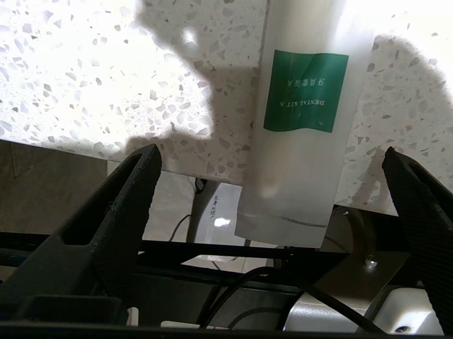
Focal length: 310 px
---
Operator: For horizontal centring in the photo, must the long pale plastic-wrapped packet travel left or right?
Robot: Left.
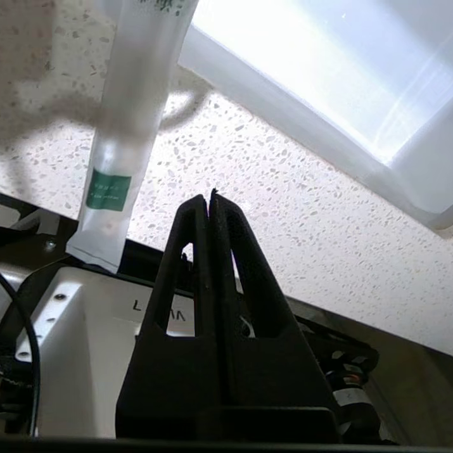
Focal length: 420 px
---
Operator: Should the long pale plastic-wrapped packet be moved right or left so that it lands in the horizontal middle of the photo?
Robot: Right.
